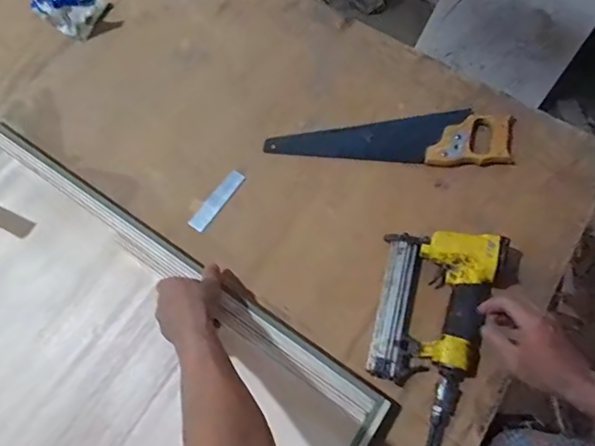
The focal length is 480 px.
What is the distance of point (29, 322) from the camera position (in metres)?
0.746

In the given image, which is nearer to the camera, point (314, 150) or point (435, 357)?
point (435, 357)

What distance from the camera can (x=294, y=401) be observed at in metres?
0.677

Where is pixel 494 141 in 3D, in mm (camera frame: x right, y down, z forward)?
(327, -136, 779)

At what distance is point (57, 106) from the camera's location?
2.923ft

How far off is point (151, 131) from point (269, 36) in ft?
0.906

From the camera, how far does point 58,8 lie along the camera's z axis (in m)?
0.870

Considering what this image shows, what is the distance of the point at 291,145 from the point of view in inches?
32.15

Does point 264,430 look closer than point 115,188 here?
Yes

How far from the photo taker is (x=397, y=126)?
2.595 ft

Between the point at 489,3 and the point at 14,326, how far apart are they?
5.474ft

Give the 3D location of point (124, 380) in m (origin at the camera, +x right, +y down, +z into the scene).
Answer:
(-0.240, 0.220, 0.691)

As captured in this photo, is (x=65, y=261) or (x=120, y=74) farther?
(x=120, y=74)

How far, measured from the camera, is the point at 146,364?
689 millimetres

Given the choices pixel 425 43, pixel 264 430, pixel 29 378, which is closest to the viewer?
pixel 264 430

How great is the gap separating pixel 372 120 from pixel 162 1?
0.483 meters

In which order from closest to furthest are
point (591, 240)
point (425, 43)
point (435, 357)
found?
point (435, 357) → point (591, 240) → point (425, 43)

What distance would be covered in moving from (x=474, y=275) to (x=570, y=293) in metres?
0.957

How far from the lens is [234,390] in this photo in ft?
1.524

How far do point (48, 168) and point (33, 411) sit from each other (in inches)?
14.18

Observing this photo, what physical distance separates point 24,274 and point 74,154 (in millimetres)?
218

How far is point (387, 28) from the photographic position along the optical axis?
2.033m

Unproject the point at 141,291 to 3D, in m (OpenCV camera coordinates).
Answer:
(-0.228, 0.101, 0.725)
